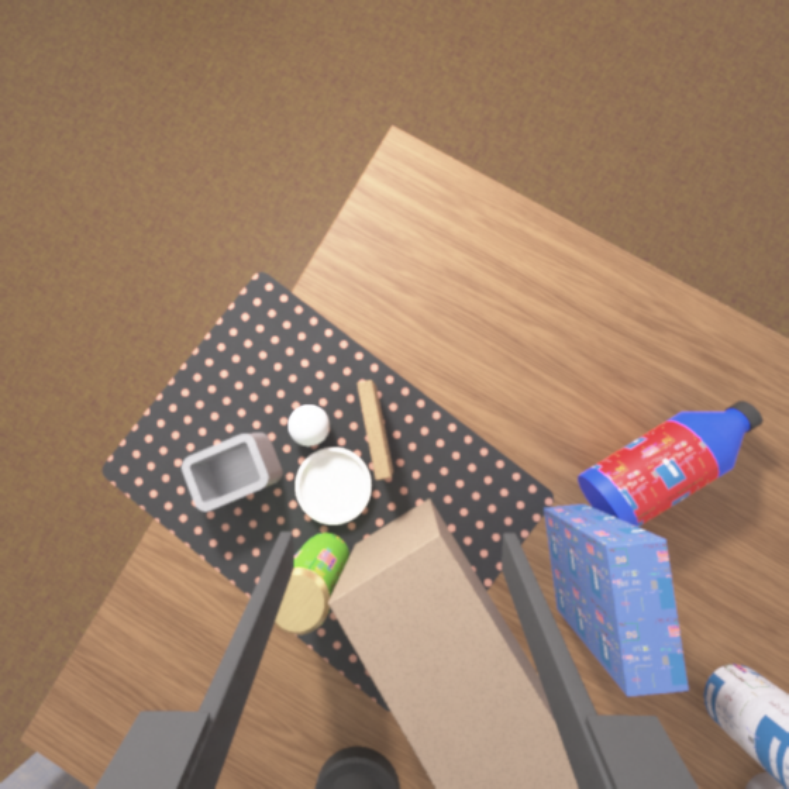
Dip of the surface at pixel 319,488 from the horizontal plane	0°
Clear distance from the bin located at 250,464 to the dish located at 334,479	20 mm
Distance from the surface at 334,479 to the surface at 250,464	94 mm
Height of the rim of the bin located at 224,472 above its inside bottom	44 mm
